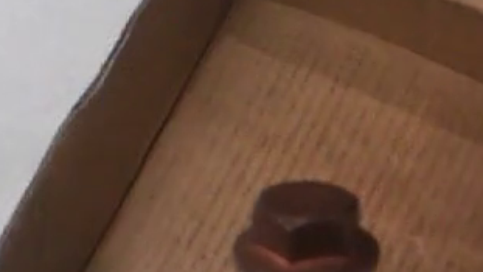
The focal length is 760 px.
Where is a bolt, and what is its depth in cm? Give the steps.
Pixel: (305, 238)
Edges: (244, 233), (367, 233)
Size in pixels = 367 - 244 = 123 px
Physical size ≈ 1.7 cm
Depth = focal length × physical size / size in pixels = 760 × 1.7 / 123 = 10.5 cm
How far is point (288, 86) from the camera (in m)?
0.234
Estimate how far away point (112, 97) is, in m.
0.212
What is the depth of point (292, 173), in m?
0.228
